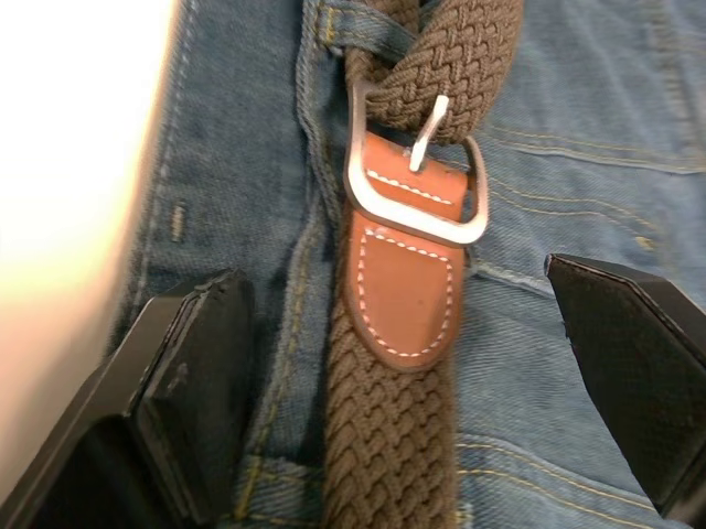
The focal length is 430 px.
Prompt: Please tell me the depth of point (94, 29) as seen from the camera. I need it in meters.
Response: 0.111 m

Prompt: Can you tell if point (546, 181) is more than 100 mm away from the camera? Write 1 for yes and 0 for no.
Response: 1

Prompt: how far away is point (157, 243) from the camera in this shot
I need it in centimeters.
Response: 9.9 cm

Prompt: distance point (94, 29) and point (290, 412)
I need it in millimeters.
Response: 108 mm

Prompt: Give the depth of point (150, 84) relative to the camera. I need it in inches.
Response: 4.5 in

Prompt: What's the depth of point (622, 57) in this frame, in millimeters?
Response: 261 mm

